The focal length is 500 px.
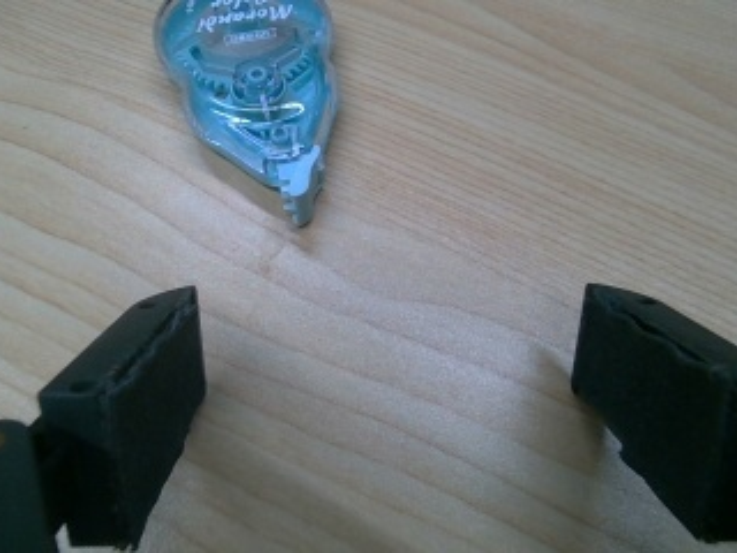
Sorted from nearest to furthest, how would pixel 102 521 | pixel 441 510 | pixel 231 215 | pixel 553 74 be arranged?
pixel 102 521 < pixel 441 510 < pixel 231 215 < pixel 553 74

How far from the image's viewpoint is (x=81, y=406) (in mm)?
55

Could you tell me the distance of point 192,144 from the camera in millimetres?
134

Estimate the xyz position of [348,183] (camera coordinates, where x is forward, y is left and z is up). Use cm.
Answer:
(13.0, 0.5, 2.4)

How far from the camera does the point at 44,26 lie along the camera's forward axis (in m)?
0.16

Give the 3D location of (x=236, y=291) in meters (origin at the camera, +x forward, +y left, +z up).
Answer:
(0.113, 0.030, -0.003)

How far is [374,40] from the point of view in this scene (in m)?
0.16

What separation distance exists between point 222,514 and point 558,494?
0.206 ft

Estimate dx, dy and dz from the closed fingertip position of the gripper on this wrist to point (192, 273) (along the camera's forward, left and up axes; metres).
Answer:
(0.002, 0.044, 0.007)

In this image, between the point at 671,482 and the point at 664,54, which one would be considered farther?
the point at 664,54

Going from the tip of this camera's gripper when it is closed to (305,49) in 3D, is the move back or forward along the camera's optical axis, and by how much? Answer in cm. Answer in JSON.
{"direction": "forward", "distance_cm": 3.0}

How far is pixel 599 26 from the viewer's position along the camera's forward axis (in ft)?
0.55

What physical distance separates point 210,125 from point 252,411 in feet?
0.24

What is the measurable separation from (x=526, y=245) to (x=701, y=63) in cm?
9.4

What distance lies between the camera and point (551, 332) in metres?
0.11

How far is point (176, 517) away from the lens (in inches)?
3.54

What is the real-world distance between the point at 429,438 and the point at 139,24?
0.16 meters

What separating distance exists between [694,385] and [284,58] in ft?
0.41

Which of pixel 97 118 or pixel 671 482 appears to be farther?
pixel 97 118

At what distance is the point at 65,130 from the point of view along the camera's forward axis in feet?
0.44

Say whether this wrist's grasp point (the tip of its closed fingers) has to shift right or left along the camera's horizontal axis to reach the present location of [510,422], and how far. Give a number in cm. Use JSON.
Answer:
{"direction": "right", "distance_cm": 2.5}

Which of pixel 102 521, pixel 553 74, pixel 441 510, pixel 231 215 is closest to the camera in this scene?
pixel 102 521

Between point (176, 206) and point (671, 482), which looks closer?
point (671, 482)

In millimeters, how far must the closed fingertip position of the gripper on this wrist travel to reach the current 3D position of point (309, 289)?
17

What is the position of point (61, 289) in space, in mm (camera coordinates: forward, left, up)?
(111, 71, -3)

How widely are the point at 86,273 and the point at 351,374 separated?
0.218 feet

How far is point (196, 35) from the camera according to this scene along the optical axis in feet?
0.46
